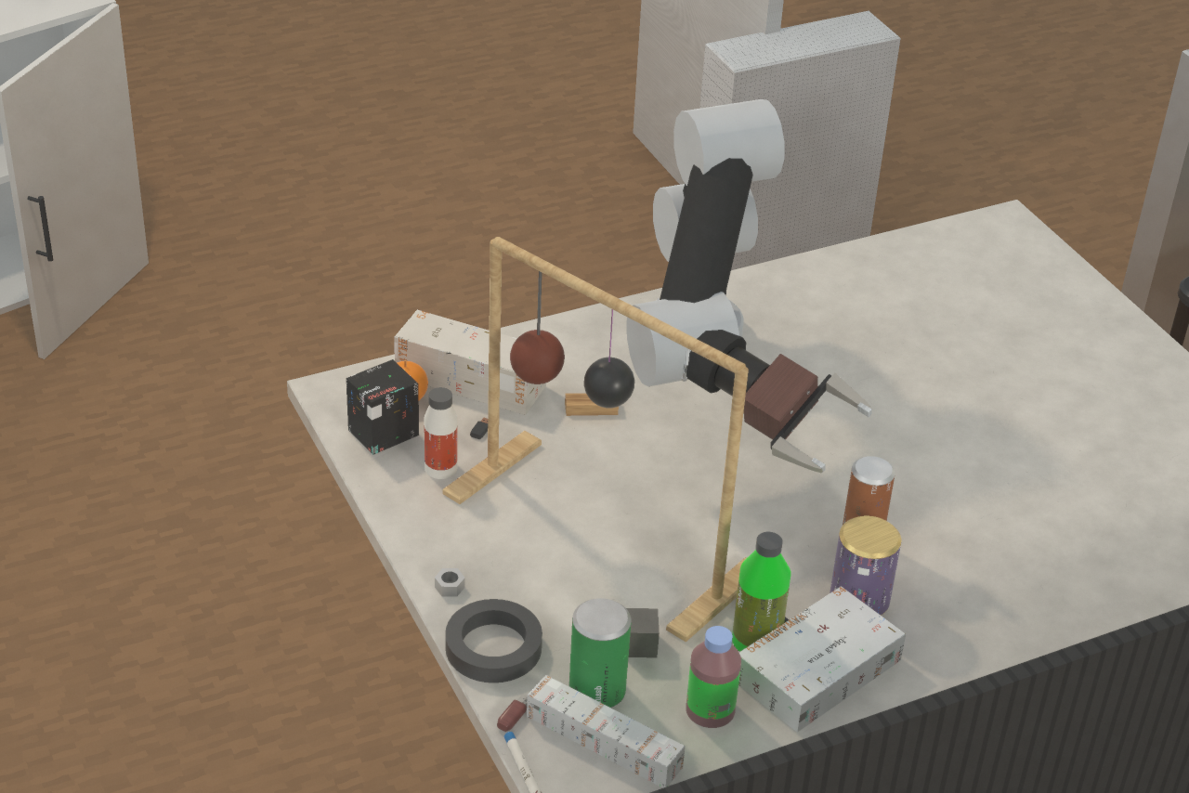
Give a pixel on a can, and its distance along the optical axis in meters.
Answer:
(600,650), 2.256 meters

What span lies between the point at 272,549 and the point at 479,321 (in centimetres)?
79.8

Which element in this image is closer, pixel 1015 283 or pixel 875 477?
pixel 875 477

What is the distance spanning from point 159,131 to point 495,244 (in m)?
2.618

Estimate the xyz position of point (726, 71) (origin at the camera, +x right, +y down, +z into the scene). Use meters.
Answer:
(0.267, -0.657, 4.082)

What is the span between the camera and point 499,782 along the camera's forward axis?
3.309 meters

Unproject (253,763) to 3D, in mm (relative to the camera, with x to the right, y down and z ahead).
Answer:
(-560, 602, 3317)

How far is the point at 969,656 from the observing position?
95.04 inches

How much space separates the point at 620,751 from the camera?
2244 mm

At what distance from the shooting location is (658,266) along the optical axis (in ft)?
14.668

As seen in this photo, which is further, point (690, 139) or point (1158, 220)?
point (1158, 220)

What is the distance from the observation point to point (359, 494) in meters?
2.593

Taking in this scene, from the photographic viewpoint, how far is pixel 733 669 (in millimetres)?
2262

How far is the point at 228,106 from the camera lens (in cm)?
491.9

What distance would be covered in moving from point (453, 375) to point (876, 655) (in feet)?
2.387

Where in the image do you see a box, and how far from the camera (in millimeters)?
(462, 360), 2718 millimeters

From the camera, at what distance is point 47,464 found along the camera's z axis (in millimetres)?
3870

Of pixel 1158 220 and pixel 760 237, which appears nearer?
pixel 1158 220

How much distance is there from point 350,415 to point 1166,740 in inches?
43.41
